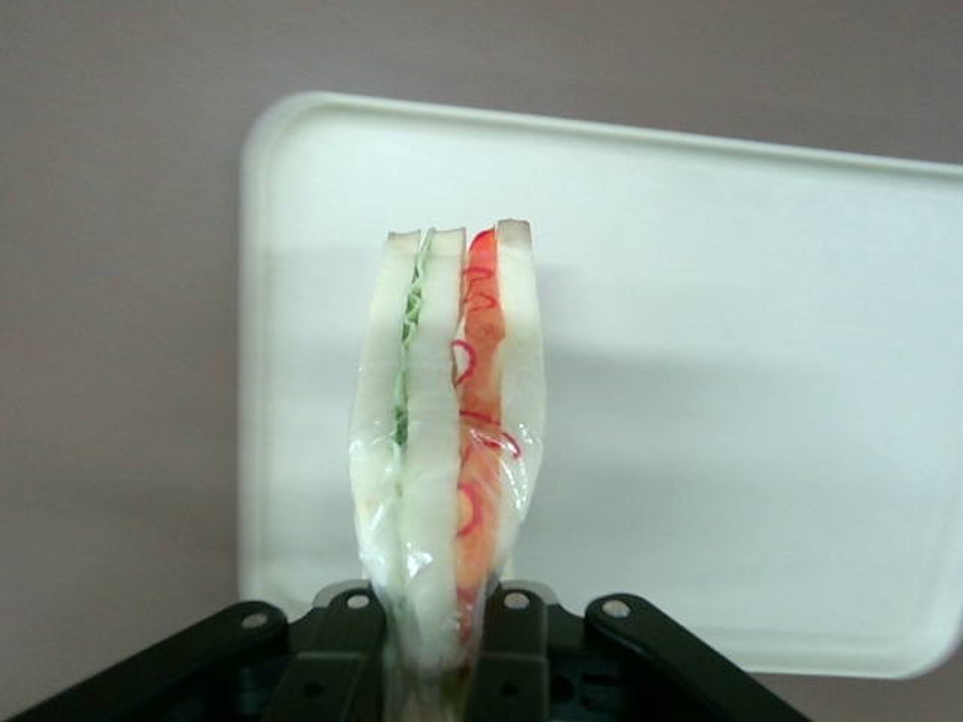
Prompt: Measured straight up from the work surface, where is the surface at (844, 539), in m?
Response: 0.000

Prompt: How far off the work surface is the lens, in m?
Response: 0.274

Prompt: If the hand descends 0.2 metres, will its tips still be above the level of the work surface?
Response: no

